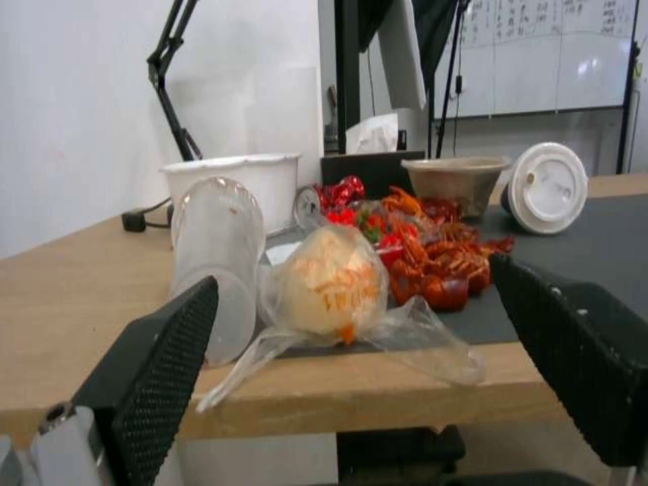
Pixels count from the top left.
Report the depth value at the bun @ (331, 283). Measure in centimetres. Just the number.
21.8
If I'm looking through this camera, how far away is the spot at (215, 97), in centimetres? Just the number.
80.1
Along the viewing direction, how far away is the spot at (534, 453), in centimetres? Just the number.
115.8
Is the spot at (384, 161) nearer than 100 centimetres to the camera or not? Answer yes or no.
yes
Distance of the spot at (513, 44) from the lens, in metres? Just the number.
2.403
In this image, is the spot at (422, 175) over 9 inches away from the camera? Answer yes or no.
yes
